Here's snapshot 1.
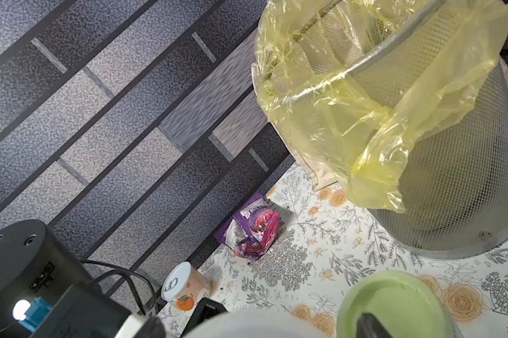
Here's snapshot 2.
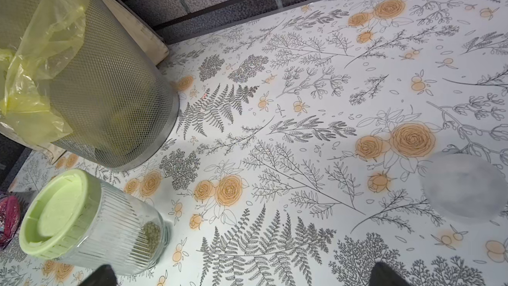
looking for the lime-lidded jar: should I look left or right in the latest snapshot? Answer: left
